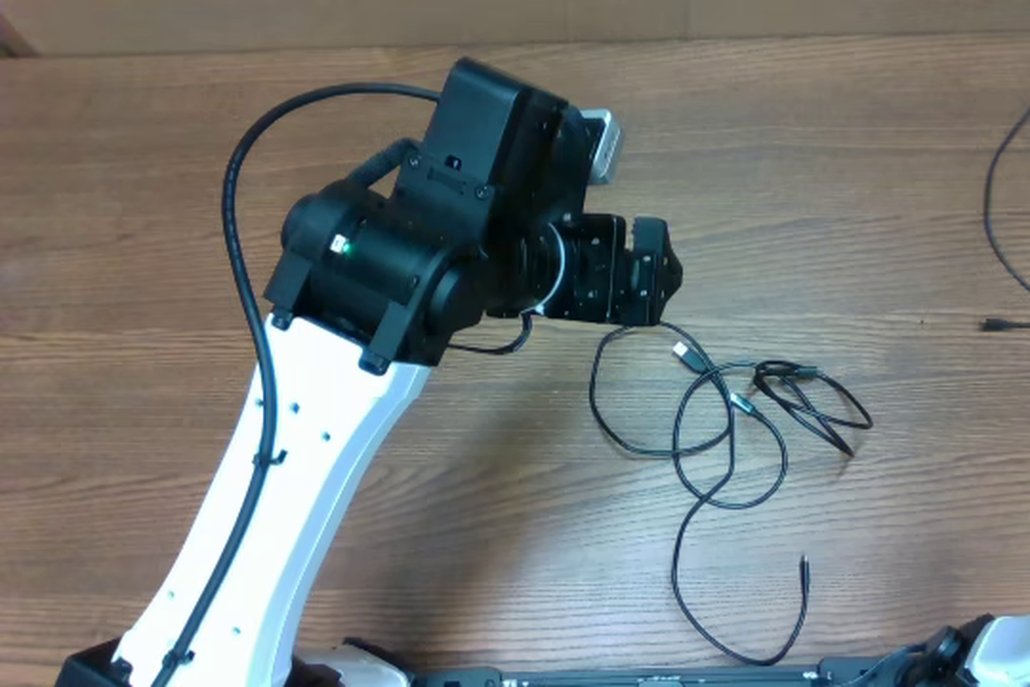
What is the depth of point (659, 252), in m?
0.527
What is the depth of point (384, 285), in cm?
37.0
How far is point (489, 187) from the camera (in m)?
0.415
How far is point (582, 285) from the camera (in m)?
0.524
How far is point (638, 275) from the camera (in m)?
0.528
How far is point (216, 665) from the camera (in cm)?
37.0
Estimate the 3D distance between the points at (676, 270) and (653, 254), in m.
0.063
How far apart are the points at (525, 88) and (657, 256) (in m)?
0.146
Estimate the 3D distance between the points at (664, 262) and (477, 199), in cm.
18.4
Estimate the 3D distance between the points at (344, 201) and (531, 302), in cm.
14.7
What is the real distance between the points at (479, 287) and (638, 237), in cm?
15.3
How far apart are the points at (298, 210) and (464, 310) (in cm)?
8.6
